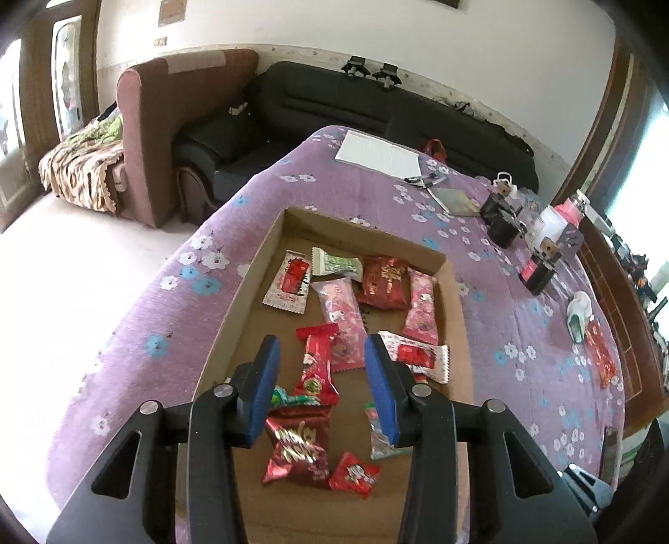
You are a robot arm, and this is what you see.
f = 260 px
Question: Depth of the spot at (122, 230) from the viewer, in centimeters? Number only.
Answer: 116

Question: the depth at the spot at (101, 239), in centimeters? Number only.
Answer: 109

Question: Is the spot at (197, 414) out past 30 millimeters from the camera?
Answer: yes

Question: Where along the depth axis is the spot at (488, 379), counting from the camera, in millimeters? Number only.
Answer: 227

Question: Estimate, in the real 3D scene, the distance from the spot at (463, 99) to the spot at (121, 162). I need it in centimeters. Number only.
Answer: 202

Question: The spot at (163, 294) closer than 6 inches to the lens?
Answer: no

